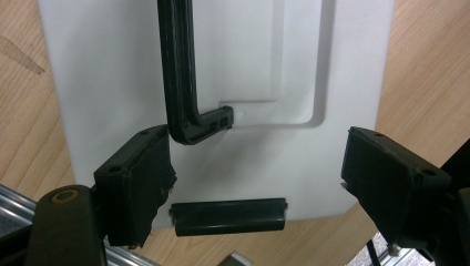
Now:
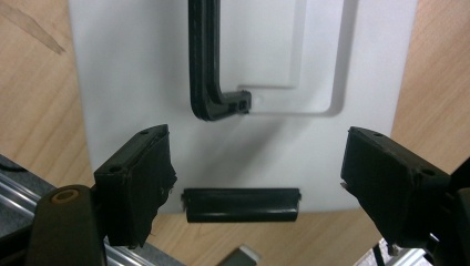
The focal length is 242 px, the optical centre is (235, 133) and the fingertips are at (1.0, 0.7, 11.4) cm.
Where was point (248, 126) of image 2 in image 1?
[232, 140]
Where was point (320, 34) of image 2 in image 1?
[299, 48]
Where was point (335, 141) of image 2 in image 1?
[319, 150]
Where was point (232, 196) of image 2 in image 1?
[219, 209]
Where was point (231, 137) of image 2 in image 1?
[216, 152]
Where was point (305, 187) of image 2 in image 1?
[291, 197]
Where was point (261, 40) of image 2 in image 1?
[239, 56]
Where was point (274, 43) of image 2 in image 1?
[253, 59]
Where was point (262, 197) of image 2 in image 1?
[249, 209]
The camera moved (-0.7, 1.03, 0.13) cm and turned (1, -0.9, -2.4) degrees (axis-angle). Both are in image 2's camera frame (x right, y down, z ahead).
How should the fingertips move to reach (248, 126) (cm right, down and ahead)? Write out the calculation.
In image 1: (232, 140)
Lens distortion: small
Corrected for the turn = (232, 140) rotated by (-1, 0.9, 2.4) degrees = (235, 144)
Parallax in y = 144 - 126 = 18 px
Pixels from centre = 144 - 133 = 11 px
Depth = (focal length * move down - pixels from centre * move ahead) / parallax = (242 * 1.03 - 11 * 0.13) / 18 = (249.26 - 1.43) / 18 = 247.83 / 18 = 13.8 cm
Right of the camera = (x - centre x) * depth / focal length = (248 - 235) * 13.8 / 242 = 0.7 cm
Down from the camera = (y - centre y) * depth / focal length = (126 - 133) * 13.8 / 242 = -0.4 cm
From the fingertips = (right, down, depth) - fingertips = (0.7, -0.4, 13.8) - (1.0, 0.7, 11.4) = (-0.3, -1.1, 2.4) cm
Would the fingertips close on that exact spot? no
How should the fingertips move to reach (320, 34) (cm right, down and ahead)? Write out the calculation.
In image 1: (299, 48)
Lens distortion: small
Corrected for the turn = (299, 48) rotated by (-1, 0.9, 2.4) degrees = (306, 55)
Parallax in y = 55 - 34 = 21 px
Pixels from centre = 55 - 133 = -78 px
Depth = (focal length * move down - pixels from centre * move ahead) / parallax = (242 * 1.03 - (-78) * 0.13) / 21 = (249.26 - (-10.14)) / 21 = 259.4 / 21 = 12.4 cm
Right of the camera = (x - centre x) * depth / focal length = (320 - 235) * 12.4 / 242 = 4.4 cm
Down from the camera = (y - centre y) * depth / focal length = (34 - 133) * 12.4 / 242 = -5.1 cm
From the fingertips = (right, down, depth) - fingertips = (4.4, -5.1, 12.4) - (1.0, 0.7, 11.4) = (3.4, -5.8, 1.0) cm
Would the fingertips close on that exact spot? no
